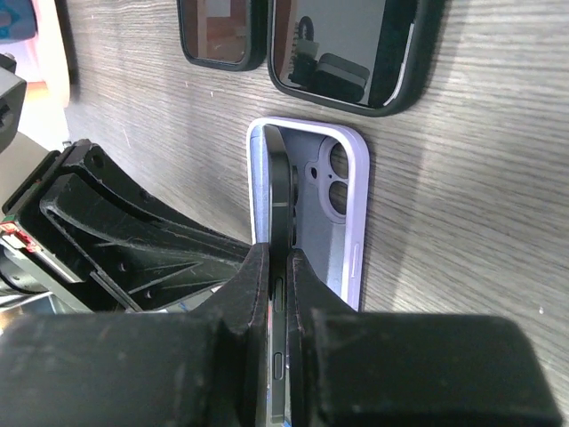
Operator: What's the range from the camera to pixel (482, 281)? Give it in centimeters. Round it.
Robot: 12cm
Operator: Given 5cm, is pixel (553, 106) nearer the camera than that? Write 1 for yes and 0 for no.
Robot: 0
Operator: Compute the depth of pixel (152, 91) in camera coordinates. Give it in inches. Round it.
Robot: 12in
